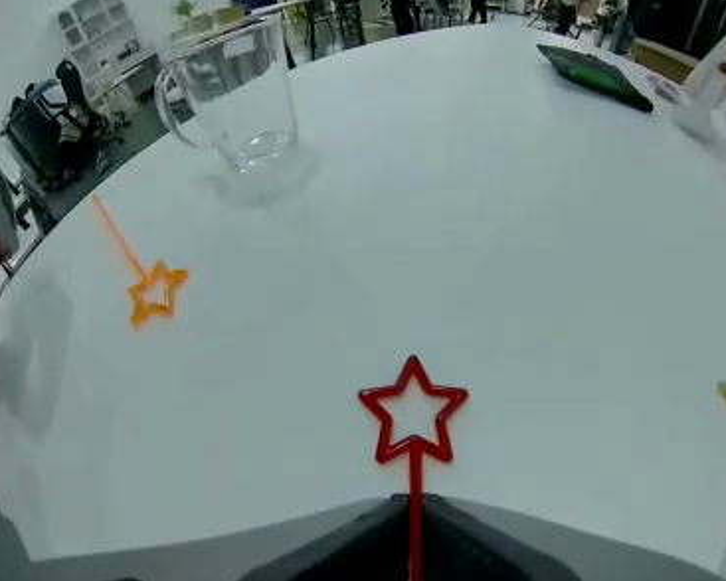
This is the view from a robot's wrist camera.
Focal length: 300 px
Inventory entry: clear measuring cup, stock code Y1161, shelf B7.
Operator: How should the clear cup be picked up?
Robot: Grip it gently by its handle or around its sides, and keep it upright.
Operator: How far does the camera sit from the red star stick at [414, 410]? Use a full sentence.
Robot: The camera's distance to the red star stick at [414, 410] comes out to 11.7 cm.
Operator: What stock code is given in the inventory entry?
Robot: The stock code is Y1161.
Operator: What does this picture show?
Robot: A white table holds a clear cup with a handle, an orange star-topped stick and a dark green object, with a red star-topped stick near the gripper and office furniture in the background.
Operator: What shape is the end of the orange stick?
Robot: It is a five-pointed star with an open middle.
